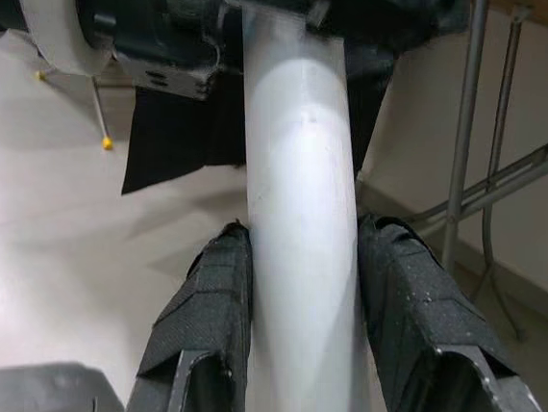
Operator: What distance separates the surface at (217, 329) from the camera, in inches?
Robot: Depth: 2.5 inches.
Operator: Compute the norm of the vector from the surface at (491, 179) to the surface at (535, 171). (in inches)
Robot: Straight line: 9.5 inches.
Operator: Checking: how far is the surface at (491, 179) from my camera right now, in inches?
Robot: Estimated at 32.8 inches.
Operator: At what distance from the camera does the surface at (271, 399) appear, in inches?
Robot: 3.3 inches.
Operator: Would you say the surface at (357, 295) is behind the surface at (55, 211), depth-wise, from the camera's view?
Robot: No
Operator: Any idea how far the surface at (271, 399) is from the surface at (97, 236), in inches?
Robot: Looks like 33.6 inches.
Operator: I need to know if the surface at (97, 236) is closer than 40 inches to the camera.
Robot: Yes
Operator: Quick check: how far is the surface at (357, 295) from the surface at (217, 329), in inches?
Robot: roughly 1.6 inches
